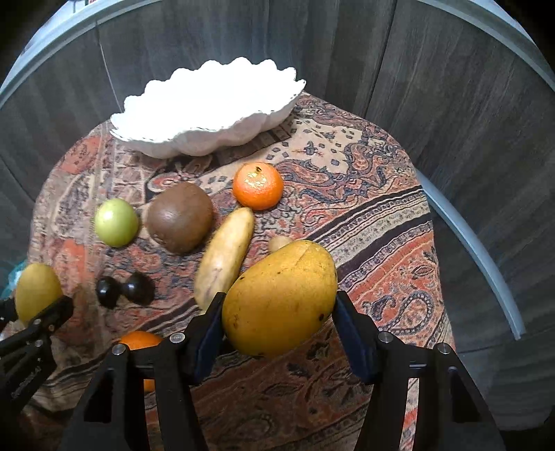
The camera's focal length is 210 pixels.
1. What is the depth value of pixel (254,273)? In centimeters, please.
10.3
2. Depth to pixel (363,122), please. In centimeters, please.
30.3
3. What margin of depth does pixel (404,117) have over pixel (265,373)? In centimeters, please.
15.2
4. What's the depth of pixel (129,224) in this frame? In centimeters, please.
16.9
5. Compute the depth of pixel (249,124) in camera coordinates. In centimeters, please.
19.3
6. From where this photo was taken, how far away is pixel (290,146)? In centimeters, please.
25.7
